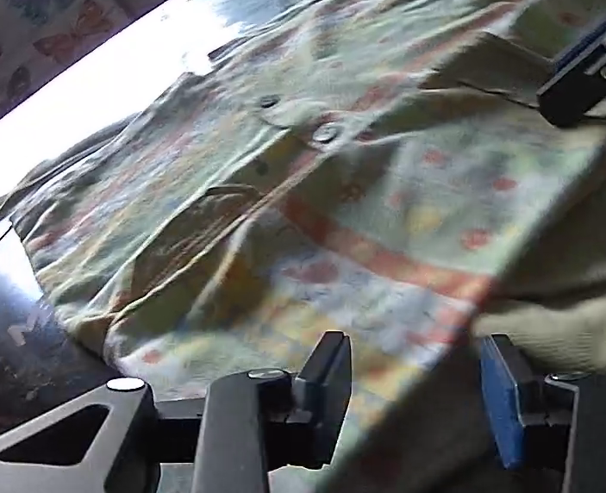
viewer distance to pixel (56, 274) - 32.8 cm
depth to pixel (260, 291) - 23.5 cm
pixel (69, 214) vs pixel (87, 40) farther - Pixel (87, 40)
